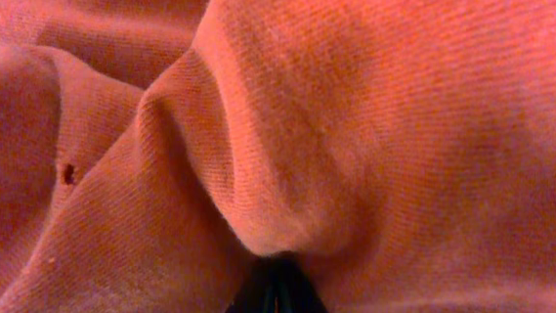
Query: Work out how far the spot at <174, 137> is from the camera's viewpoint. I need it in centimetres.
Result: approximately 9.1 centimetres
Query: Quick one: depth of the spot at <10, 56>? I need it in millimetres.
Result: approximately 106 millimetres
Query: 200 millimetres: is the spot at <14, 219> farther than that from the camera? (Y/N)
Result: N
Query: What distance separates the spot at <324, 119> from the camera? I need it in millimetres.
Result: approximately 78 millimetres
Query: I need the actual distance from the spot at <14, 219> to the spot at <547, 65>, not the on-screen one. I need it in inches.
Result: approximately 6.5 inches
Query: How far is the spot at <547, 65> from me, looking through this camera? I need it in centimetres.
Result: approximately 6.3 centimetres
